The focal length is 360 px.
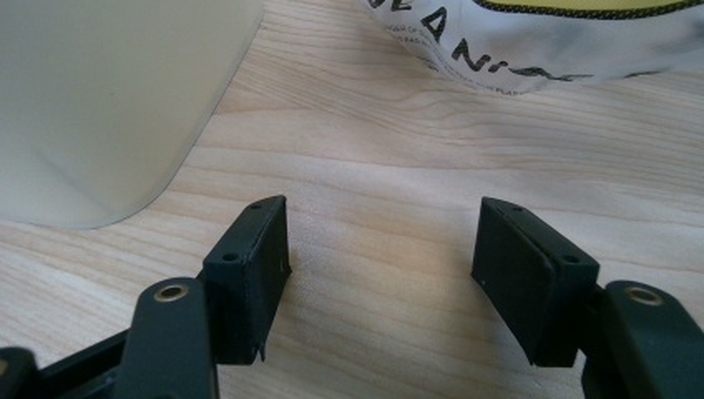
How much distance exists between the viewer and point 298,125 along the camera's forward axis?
0.137m

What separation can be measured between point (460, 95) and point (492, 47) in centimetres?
5.3

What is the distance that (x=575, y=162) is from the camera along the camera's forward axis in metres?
0.128

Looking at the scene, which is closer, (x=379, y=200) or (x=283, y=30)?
(x=379, y=200)

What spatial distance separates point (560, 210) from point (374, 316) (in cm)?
7.1

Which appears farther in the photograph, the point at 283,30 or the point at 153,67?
the point at 283,30

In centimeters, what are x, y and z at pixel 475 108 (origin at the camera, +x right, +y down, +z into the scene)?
(4.9, -3.5, 14.1)

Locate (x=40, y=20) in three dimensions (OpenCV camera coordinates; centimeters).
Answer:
(-6.1, -3.5, 7.1)

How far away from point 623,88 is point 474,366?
131mm

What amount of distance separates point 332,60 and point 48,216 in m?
0.116

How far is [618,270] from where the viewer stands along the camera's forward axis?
10.7cm

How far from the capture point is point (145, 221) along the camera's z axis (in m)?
0.115

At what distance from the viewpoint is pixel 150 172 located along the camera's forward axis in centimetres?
11.4

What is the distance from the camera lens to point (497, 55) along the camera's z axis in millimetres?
94

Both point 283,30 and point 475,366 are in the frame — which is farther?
point 283,30

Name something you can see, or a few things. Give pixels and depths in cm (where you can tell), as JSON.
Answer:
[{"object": "bag", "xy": [538, 42]}, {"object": "bin wall", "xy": [107, 100], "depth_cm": 9.1}]

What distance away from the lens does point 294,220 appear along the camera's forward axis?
116mm

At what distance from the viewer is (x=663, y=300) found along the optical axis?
0.199 feet
